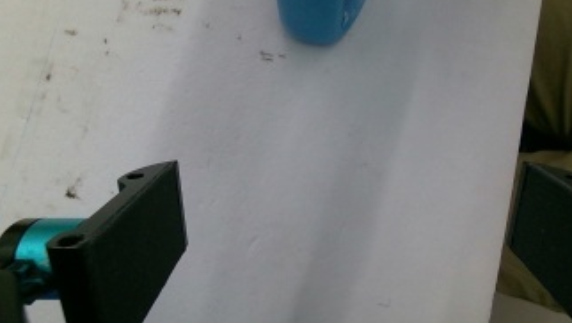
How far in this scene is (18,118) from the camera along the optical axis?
0.814 ft

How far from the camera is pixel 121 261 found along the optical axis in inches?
2.94

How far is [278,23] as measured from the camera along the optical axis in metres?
0.243

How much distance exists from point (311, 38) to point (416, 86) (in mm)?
69

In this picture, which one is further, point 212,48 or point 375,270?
point 212,48

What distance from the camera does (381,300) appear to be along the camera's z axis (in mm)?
213

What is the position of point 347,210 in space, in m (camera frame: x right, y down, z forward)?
(0.036, 0.028, 0.222)

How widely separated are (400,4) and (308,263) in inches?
6.61

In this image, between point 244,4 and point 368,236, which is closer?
point 368,236

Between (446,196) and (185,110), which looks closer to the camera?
(446,196)

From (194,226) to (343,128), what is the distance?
10.5cm

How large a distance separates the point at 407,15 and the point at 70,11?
21.3cm

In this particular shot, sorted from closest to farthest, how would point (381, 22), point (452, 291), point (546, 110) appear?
1. point (452, 291)
2. point (381, 22)
3. point (546, 110)

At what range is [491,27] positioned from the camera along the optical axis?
0.755 feet

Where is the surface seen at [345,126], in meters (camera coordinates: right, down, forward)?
(0.036, -0.021, 0.229)

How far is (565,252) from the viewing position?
81mm

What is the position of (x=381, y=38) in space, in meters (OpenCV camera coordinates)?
(0.059, -0.076, 0.235)

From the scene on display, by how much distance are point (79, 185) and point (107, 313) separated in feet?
0.630

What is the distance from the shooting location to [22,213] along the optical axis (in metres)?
0.238

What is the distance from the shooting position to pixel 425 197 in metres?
0.219

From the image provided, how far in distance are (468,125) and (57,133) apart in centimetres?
24.8

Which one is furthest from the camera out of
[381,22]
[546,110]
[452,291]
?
[546,110]

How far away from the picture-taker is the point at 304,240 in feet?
0.727
